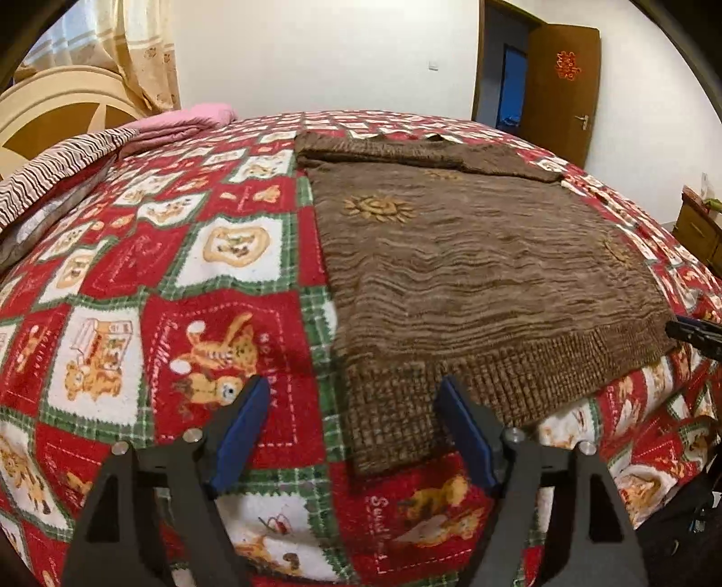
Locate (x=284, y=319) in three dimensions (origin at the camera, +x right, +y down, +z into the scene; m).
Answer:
(-0.035, 0.006, 0.136)

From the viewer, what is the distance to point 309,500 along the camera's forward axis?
0.273 ft

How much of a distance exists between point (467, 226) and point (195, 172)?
15.35 inches

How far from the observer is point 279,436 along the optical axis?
98 mm

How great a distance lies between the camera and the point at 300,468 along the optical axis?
3.58 inches

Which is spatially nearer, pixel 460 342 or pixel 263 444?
pixel 263 444

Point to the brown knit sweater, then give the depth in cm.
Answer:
(474,280), 15.6 cm

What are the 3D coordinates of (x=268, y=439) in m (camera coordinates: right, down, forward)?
(-0.033, 0.052, 0.097)

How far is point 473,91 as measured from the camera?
1.77m

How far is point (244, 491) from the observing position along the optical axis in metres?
0.08

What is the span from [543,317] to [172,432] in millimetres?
206

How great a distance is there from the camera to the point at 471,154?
40.1 centimetres

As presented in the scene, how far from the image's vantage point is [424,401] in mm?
110

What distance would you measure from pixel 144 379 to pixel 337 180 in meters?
0.24

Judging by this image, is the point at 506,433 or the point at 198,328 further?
the point at 198,328

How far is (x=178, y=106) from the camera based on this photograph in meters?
1.18

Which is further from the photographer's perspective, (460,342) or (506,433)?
(460,342)
